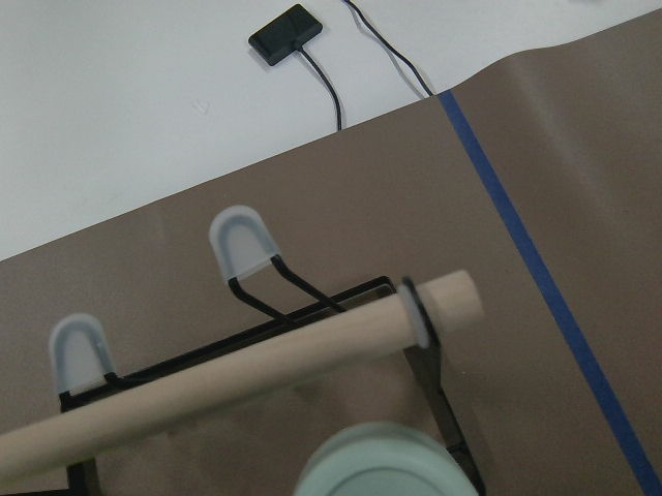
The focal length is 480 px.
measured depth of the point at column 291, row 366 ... 12.3 centimetres
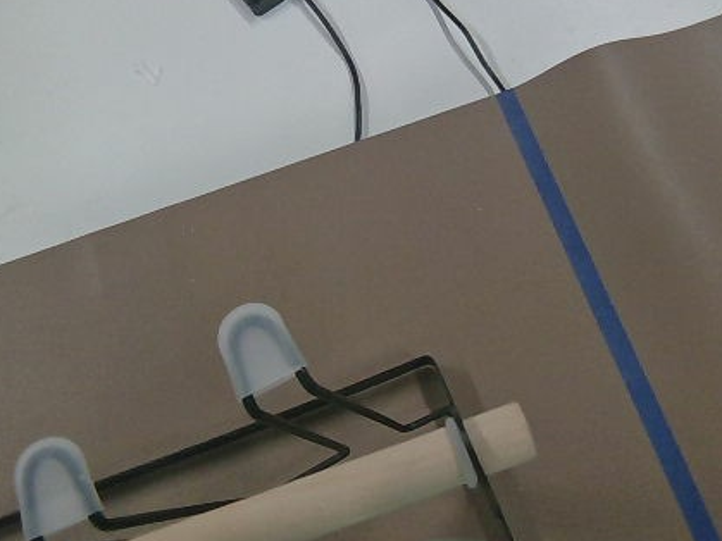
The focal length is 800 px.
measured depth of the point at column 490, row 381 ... 36.8 centimetres
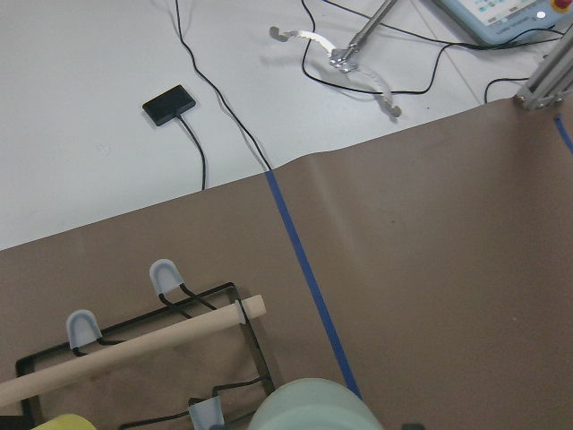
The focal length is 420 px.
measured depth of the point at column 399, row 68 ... 78.0 centimetres
